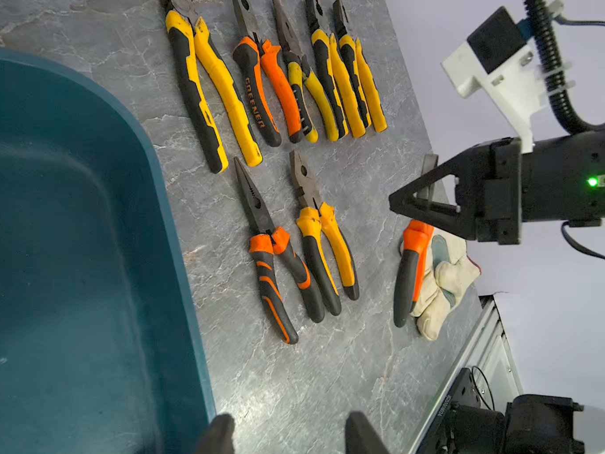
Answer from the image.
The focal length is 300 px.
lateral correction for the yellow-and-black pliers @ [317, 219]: Right.
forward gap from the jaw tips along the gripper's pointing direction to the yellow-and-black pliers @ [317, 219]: 0.227 m.
